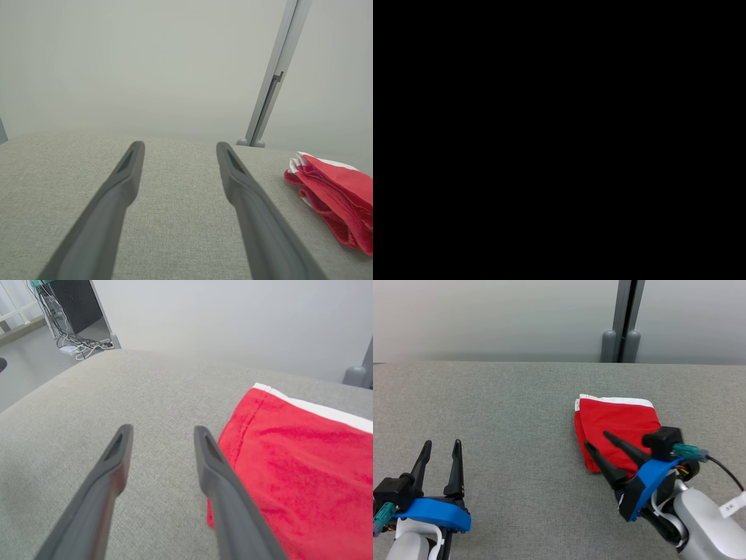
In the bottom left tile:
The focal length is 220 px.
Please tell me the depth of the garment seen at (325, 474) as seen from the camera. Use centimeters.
16.2
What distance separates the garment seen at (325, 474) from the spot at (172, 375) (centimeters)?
30.1
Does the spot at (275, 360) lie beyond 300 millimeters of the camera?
Yes.
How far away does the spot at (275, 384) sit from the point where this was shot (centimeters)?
34.2
